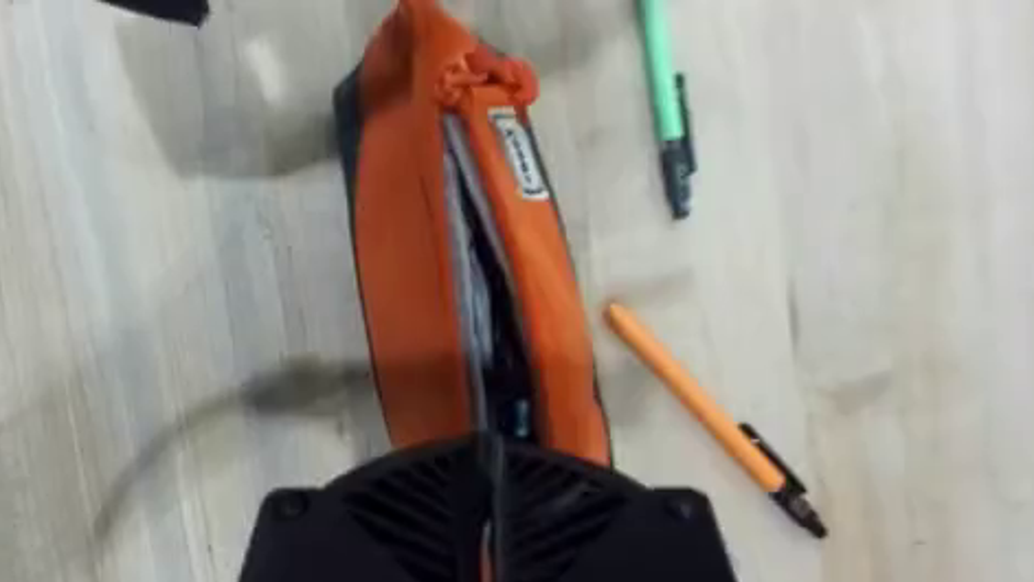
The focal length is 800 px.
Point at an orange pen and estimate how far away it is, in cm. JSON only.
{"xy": [712, 429], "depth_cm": 36.1}
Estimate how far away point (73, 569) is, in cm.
34.3
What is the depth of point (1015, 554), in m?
0.390
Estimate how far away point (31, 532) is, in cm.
34.0
